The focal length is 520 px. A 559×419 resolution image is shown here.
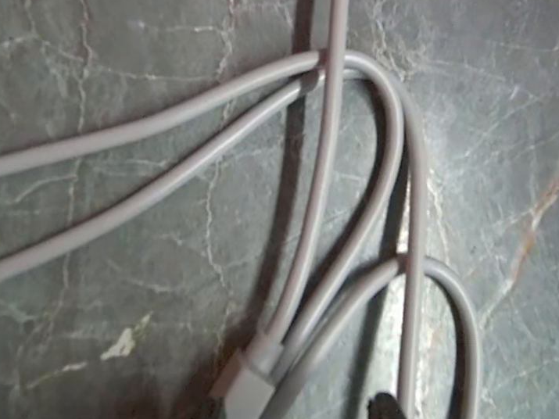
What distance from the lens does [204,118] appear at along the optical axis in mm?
122

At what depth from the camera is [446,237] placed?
13.3 cm

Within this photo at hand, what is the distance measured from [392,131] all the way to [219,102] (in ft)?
0.141

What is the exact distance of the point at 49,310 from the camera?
0.116m

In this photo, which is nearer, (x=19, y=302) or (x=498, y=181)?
(x=19, y=302)

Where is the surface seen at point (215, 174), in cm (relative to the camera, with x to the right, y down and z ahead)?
(-1.5, -0.8, 12.3)

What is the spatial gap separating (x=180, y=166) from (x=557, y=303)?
10.2cm

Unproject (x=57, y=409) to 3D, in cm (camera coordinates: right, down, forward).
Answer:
(-4.5, 3.7, 11.7)

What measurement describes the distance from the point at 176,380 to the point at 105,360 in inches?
0.60

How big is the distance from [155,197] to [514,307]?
9.3cm

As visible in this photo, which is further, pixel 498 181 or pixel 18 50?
pixel 498 181

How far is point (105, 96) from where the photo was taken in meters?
0.118

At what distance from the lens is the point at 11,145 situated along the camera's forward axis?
114mm

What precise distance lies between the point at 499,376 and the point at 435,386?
1.7cm

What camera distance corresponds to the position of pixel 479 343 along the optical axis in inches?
5.19

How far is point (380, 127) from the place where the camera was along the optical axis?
131 millimetres

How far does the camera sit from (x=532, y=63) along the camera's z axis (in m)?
0.139

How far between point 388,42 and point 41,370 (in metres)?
0.105

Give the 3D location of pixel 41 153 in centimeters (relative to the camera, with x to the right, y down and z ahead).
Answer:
(-5.1, -1.2, 11.4)

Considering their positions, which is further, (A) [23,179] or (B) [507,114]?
(B) [507,114]

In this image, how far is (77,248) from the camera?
0.382 ft
